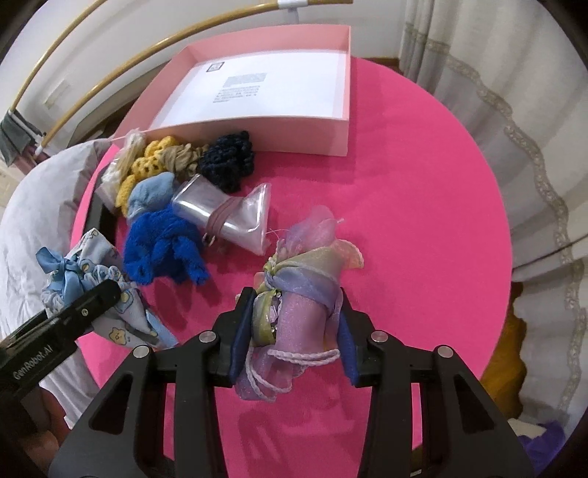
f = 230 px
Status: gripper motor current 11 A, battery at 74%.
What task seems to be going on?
Sorting scrunchies and hair accessories
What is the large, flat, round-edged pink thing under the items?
Table
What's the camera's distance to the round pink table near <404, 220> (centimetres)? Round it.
17 centimetres
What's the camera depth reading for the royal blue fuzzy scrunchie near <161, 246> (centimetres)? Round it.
15 centimetres
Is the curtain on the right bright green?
No, it's whitish grey.
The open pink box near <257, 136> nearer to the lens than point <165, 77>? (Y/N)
Y
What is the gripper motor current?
The gripper motor current is 11 A.
